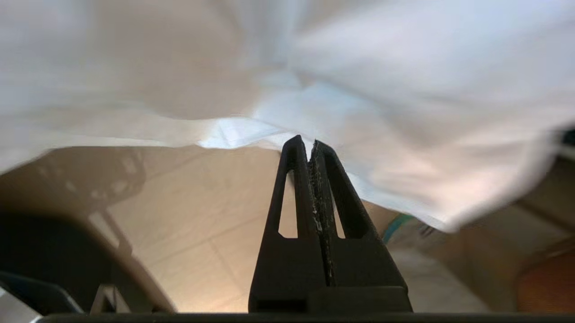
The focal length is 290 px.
The estimated depth of the spot at pixel (214, 281) from the camera is 78.1 cm.
Between the spot at pixel (139, 297) and the spot at pixel (192, 230), the distance is 20.4 cm.
The distance from the camera to the spot at pixel (139, 297) is 70.1 cm.
Measured point to point, the spot at pixel (214, 281) and the spot at pixel (192, 193) are 26.9 cm apart.
The distance of the spot at pixel (555, 232) from the spot at pixel (90, 257) is about 88.8 cm.
